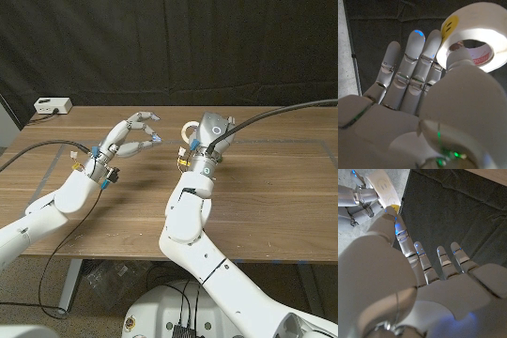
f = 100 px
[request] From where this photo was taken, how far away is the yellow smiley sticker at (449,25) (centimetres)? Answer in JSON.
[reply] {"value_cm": 10.7}
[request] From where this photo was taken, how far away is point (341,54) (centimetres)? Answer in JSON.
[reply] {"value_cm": 69.6}
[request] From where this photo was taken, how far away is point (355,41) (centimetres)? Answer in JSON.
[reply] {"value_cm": 68.5}
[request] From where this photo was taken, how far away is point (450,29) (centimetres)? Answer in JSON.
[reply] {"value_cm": 10.4}
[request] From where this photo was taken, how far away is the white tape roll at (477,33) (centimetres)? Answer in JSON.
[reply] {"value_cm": 9.4}
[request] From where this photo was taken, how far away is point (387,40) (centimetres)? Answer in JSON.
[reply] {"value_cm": 62.5}
